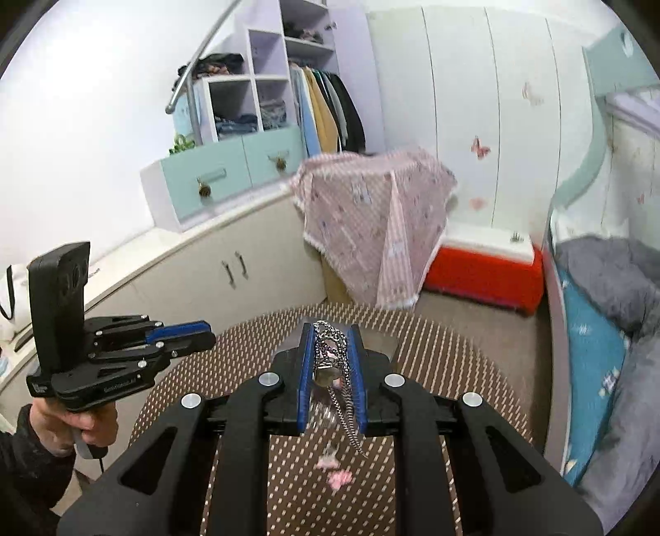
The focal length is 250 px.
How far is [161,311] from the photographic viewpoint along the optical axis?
707mm

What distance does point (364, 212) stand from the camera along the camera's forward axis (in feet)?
3.345

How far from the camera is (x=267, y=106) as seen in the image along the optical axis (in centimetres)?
102.3

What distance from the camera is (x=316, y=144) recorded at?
1174mm

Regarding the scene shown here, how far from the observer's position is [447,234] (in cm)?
133.9

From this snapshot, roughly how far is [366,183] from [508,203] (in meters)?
0.967

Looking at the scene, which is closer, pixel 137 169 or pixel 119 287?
pixel 119 287

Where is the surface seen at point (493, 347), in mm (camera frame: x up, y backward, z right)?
(-401, -1055, 840)

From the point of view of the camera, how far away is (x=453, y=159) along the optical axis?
4.273 feet

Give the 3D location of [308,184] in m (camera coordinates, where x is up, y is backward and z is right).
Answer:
(0.376, -1.101, -0.092)

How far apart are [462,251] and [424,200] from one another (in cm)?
36.0

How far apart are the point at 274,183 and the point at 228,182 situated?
253mm

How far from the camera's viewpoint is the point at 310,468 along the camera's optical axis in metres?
0.222

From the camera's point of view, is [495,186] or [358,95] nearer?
[495,186]

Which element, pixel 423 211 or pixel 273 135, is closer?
pixel 273 135

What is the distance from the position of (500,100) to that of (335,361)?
62.71 inches

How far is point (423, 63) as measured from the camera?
3.468 ft

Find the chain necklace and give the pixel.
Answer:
[330,350]
